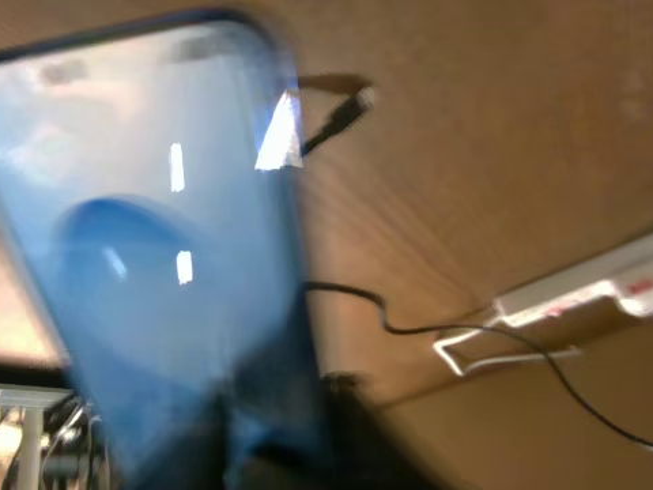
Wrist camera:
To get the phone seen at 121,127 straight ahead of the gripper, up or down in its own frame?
up
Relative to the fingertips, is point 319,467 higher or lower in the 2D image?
lower
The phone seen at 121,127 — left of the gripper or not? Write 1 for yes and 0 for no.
1
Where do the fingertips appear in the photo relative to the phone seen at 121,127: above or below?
below
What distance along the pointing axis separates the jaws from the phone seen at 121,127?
about 0.008 meters
